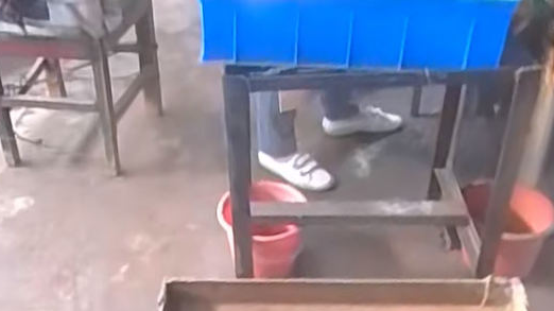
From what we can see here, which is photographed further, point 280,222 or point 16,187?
point 16,187

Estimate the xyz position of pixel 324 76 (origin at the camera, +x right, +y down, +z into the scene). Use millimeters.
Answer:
(81, -136, 1214)

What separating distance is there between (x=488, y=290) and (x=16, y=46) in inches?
62.02

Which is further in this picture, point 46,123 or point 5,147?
point 46,123

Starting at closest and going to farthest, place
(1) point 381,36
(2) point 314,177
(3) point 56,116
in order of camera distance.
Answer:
1. (1) point 381,36
2. (2) point 314,177
3. (3) point 56,116

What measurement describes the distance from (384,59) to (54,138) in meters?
1.697

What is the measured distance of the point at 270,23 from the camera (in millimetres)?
1159

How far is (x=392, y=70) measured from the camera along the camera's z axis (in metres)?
1.177

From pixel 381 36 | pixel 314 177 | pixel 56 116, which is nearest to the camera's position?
pixel 381 36

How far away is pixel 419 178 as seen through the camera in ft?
6.898

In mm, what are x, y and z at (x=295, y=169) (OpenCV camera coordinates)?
(54, 40, 2055)

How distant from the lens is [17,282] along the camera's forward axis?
175.3cm

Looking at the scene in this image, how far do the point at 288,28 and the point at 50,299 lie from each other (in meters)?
0.987

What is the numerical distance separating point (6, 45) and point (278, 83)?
1063 millimetres

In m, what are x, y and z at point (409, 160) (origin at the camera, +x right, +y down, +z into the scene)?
(0.396, 0.015, 2.137)

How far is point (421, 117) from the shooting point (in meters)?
2.386

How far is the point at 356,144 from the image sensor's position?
2.293m

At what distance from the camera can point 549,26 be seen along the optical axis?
155.6cm

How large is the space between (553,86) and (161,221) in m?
1.044

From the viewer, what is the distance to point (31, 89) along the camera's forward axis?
226.0cm

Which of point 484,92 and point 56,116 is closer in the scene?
point 484,92

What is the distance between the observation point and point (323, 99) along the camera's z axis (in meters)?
2.199

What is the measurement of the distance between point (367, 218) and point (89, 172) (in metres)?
0.950
